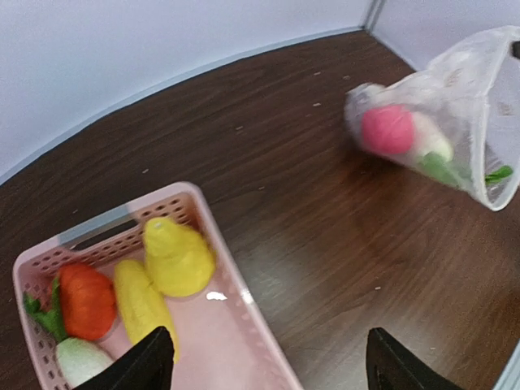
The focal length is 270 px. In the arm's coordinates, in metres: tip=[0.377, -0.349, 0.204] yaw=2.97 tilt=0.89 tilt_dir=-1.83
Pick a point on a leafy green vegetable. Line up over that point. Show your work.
Leafy green vegetable: at (51, 320)
Spot straight below the gripper: (249, 334)
Gap right in the picture ~ -0.190 m
Gap up in the picture ~ -0.013 m (measured in the arm's xy plane; from this camera angle, the point appears above the landing spot)
Picture right, in the arm's axes = (cos(yaw), sin(yaw)) = (cos(2.97), sin(2.97)) = (-0.985, 0.171)
Picture up, in the arm's axes = (-sin(yaw), cos(yaw)) = (-0.171, -0.985)
Move = gap right * picture right + gap up * picture up = -0.190 * (-0.985, 0.171) + (-0.013) * (-0.171, -0.985) = (0.189, -0.020) m
New position = tip + move = (0.377, -0.349) + (0.189, -0.020) = (0.566, -0.369) m
Length of the move = sqrt(0.189**2 + (-0.020)**2) = 0.190 m
Lined up before the move (within 0.02 m)? 0.190 >= 0.02, so no
